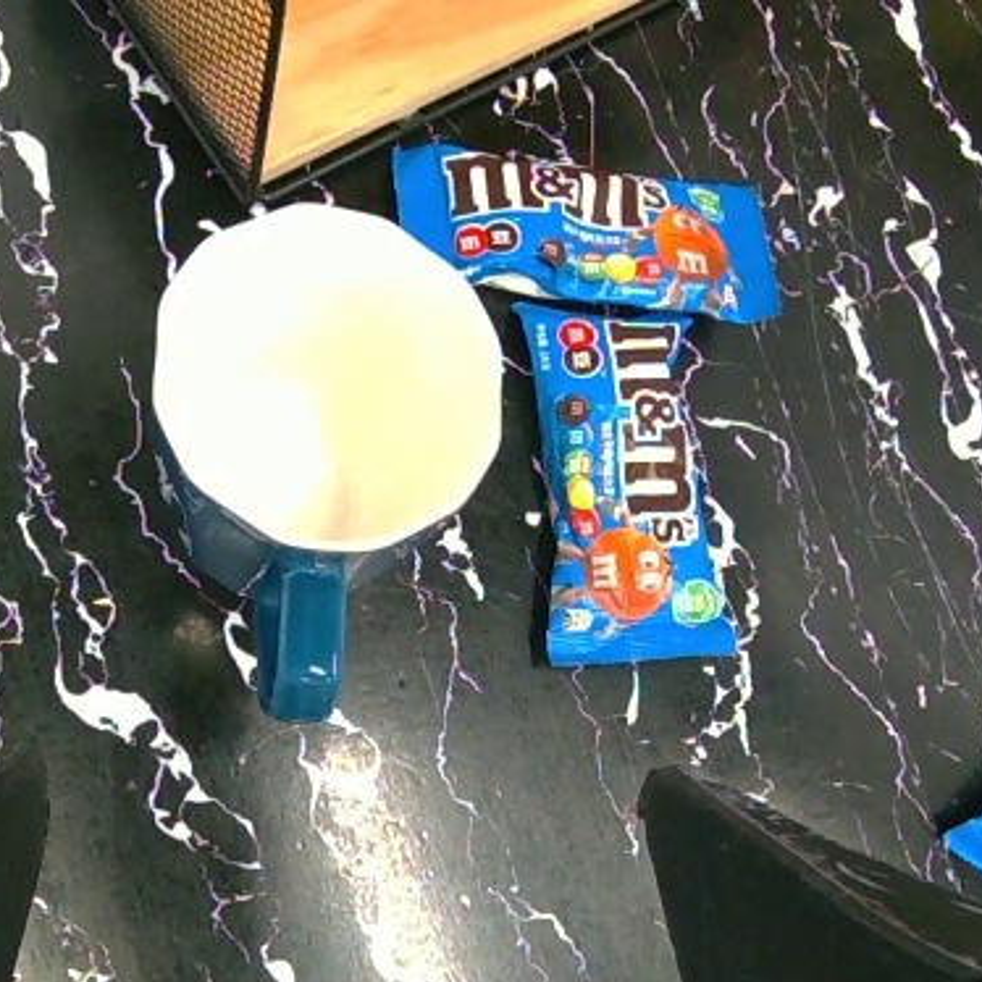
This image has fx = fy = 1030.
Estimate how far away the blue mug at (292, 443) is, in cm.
22.9
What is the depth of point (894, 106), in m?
0.42
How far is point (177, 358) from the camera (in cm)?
23.0
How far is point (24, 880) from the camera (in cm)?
13.7
